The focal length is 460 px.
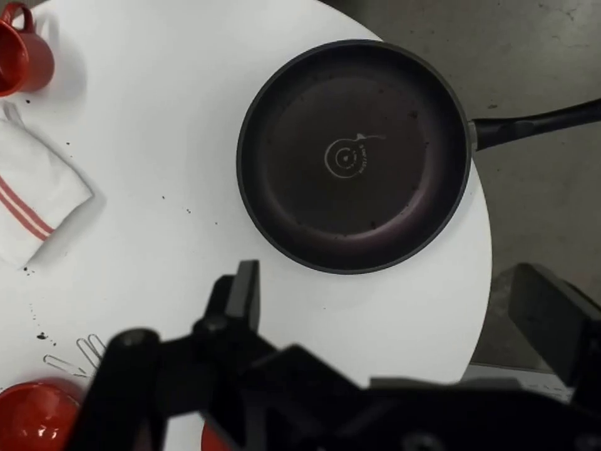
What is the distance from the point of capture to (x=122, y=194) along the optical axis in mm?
665

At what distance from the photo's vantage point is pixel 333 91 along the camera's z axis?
0.63 metres

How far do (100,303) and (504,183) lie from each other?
1.21 metres

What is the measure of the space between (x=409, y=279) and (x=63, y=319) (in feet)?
1.78

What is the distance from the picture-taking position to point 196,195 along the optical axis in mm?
670

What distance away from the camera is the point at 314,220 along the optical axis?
26.69 inches

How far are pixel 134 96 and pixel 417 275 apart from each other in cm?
49.1

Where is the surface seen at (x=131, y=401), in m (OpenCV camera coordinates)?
(-0.032, 0.033, 0.087)

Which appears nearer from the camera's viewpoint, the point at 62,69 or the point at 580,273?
the point at 62,69

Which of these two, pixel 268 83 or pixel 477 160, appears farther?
pixel 477 160

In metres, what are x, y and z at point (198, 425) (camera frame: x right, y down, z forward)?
(-0.172, 0.336, 0.769)

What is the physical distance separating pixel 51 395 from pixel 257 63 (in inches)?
23.51

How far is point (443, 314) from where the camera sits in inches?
29.22

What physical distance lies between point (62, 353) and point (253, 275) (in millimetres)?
714

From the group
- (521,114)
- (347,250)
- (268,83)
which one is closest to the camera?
(268,83)

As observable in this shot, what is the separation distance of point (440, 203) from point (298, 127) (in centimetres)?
22.7

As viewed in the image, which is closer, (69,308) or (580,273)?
(69,308)

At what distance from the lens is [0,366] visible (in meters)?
0.73

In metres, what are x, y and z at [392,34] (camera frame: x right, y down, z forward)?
(0.258, -0.539, 1.297)

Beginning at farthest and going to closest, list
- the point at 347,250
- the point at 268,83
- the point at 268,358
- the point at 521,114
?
the point at 521,114 > the point at 347,250 > the point at 268,83 > the point at 268,358

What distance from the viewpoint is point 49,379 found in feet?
2.42

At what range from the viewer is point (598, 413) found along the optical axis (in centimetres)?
8.1

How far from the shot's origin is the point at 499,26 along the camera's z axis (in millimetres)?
1295
